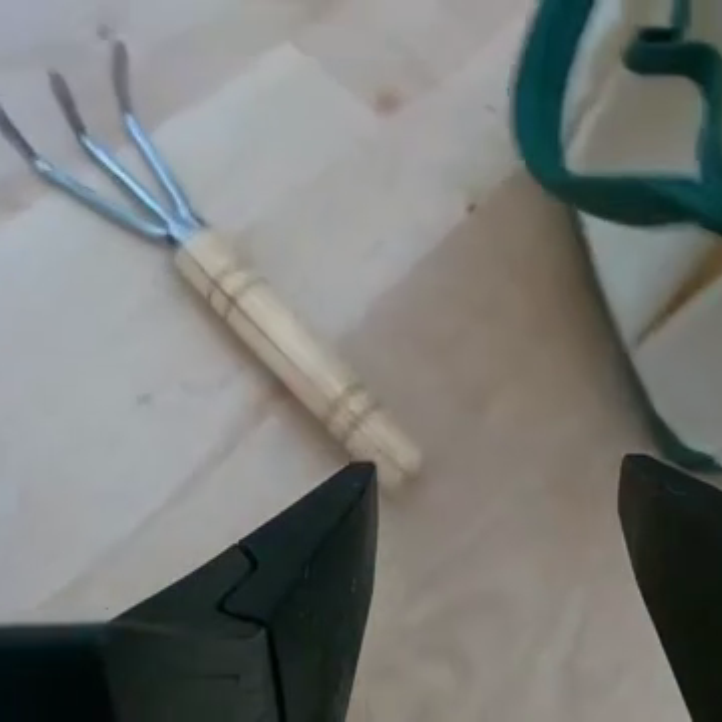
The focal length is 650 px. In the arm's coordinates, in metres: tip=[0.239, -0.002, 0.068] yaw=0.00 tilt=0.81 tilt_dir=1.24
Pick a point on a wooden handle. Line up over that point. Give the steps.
Wooden handle: at (315, 374)
Spot straight below the gripper: (383, 545)
Error right in the picture ≈ -0.023 m
Error up in the picture ≈ 0.041 m
Picture right, in the arm's axes = (cos(yaw), sin(yaw)) = (cos(0.00), sin(0.00)) = (1.000, 0.000)
Picture up, in the arm's axes = (-sin(yaw), cos(yaw)) = (0.000, 1.000)
Move = error right · picture right + error up · picture up = -0.023 · (1.000, 0.000) + 0.041 · (0.000, 1.000) = (-0.023, 0.041) m
Target = tip + move = (0.239, -0.002) + (-0.023, 0.041) = (0.216, 0.039) m
Distance to move = √((-0.023)² + 0.041²) = 0.047 m
Lined up to begin with (within 0.02 m)? 0.047 ≥ 0.02, so no
